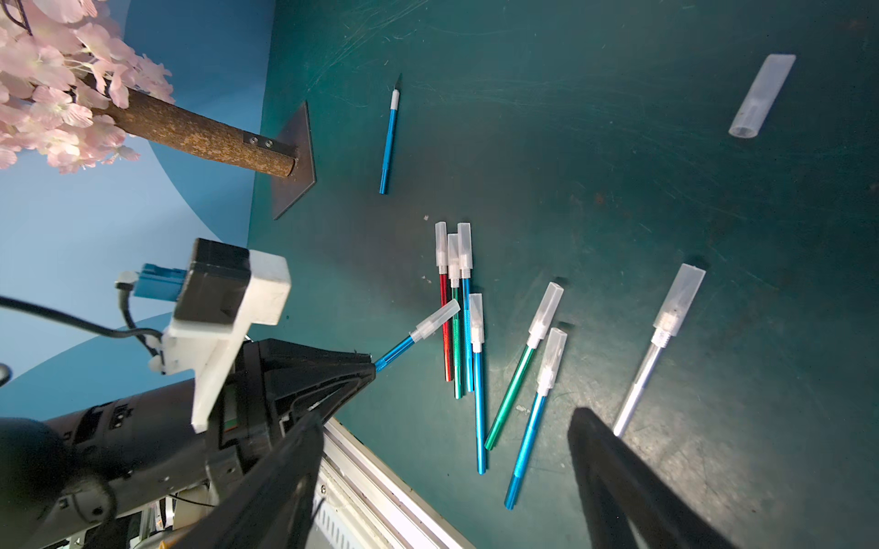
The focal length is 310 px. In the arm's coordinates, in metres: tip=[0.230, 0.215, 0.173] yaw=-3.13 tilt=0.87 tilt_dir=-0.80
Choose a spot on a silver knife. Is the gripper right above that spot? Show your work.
Silver knife: pixel (642, 375)
Spot straight below the gripper: (584, 358)
Error right in the picture ≈ 0.034 m
Error up in the picture ≈ -0.005 m
Picture right, in the arm's axes = (cos(yaw), sin(yaw)) = (cos(-3.13), sin(-3.13)) = (-1.000, -0.012)
Picture up, in the arm's axes = (-sin(yaw), cos(yaw)) = (0.012, -1.000)
Move = error right × picture right + error up × picture up = 0.034 × (-1.000, -0.012) + (-0.005) × (0.012, -1.000) = (-0.034, 0.005) m
Target = tip + move = (0.230, 0.215) + (-0.034, 0.005) = (0.196, 0.220) m
Distance to move = √((-0.034)² + 0.005²) = 0.034 m
Lined up (within 0.02 m)? 0.034 ≥ 0.02, so no
